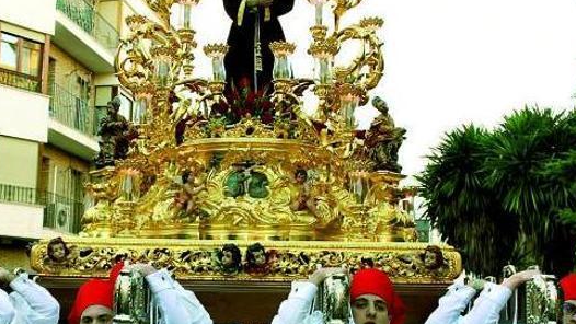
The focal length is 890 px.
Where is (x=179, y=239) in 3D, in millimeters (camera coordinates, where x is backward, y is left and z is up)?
(-6892, 852, -604)

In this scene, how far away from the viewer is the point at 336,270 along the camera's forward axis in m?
4.34

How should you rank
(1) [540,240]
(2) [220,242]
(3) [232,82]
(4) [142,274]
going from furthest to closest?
1. (1) [540,240]
2. (3) [232,82]
3. (2) [220,242]
4. (4) [142,274]

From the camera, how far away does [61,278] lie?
21.1 feet

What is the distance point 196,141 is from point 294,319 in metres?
3.52

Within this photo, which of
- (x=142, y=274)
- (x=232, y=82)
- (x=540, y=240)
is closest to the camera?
(x=142, y=274)

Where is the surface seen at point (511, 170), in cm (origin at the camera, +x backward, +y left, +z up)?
(-1876, -464, -17)

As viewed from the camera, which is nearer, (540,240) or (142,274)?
(142,274)

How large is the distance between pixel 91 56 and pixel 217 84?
55.5 ft

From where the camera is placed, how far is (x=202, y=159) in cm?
750

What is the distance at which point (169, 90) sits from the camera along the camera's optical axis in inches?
313

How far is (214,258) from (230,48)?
9.33ft

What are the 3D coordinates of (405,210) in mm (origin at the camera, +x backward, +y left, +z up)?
(-7595, -994, -413)

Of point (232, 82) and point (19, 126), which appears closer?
point (232, 82)

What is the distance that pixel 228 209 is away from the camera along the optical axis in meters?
7.09

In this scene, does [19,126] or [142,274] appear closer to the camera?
[142,274]

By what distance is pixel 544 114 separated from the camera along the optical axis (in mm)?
19680

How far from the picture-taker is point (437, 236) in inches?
812

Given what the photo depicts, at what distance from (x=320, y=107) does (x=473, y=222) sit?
1232 centimetres

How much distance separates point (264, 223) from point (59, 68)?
17361mm

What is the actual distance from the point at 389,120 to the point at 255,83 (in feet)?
4.81

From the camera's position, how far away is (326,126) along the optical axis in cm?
774

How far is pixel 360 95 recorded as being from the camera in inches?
307
